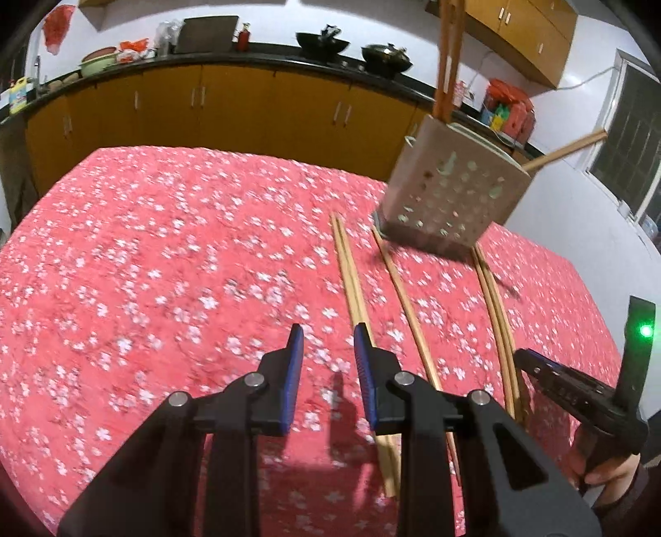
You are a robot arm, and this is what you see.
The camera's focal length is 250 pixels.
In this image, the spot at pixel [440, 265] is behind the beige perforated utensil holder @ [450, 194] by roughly 4.3cm.
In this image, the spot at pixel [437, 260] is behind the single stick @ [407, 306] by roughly 6.6cm.
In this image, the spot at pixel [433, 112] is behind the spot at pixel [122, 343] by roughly 4.8cm.
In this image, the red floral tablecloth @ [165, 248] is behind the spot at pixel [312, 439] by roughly 6.1cm.
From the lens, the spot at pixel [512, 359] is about 19.6cm away.
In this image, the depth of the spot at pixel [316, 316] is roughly 18.4cm.
